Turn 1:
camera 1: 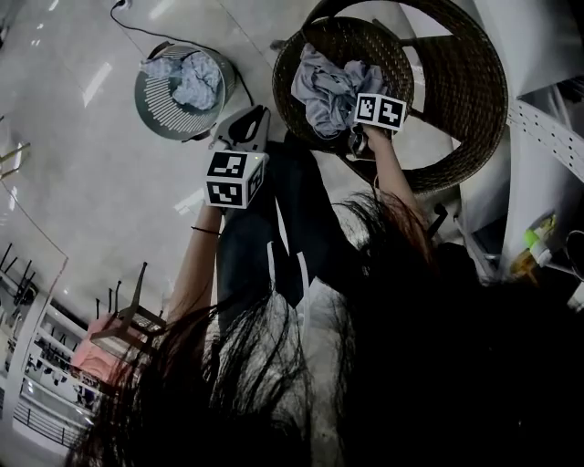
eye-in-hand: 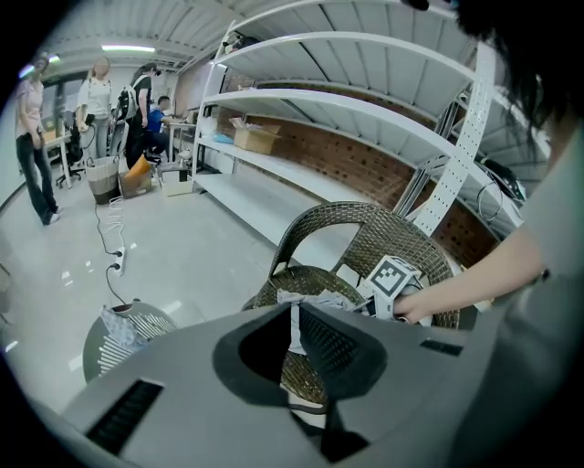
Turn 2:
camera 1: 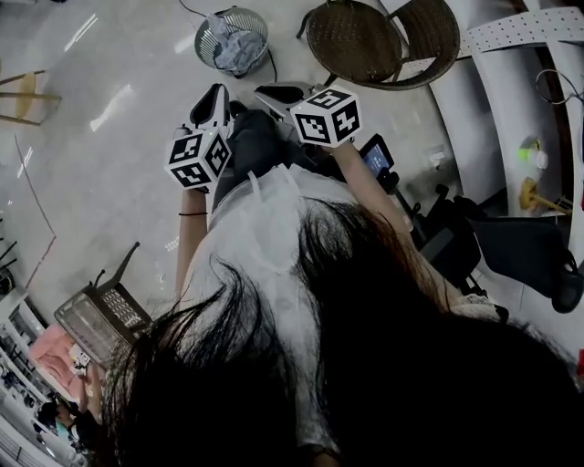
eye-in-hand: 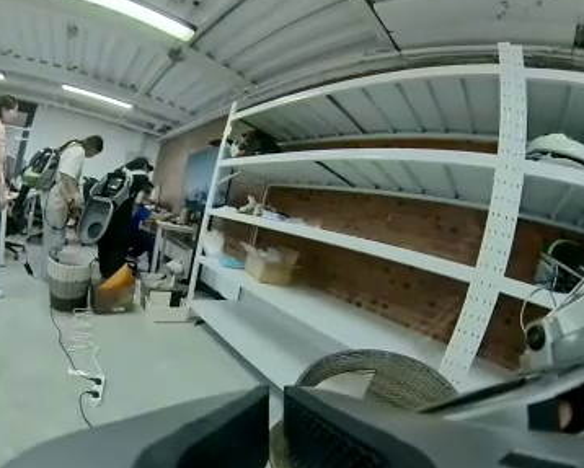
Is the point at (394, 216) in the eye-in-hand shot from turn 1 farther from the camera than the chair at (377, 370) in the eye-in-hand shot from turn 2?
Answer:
No
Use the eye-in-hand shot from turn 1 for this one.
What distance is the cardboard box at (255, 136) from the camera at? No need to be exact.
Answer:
Approximately 881mm
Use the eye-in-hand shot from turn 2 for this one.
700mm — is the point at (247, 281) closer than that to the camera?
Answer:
No
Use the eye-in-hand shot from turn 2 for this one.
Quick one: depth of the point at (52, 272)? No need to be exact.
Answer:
Approximately 1335mm
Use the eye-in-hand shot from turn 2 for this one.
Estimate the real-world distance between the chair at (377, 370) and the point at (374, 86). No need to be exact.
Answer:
Approximately 1337mm
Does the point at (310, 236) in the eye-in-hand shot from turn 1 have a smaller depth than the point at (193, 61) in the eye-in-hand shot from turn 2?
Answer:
Yes
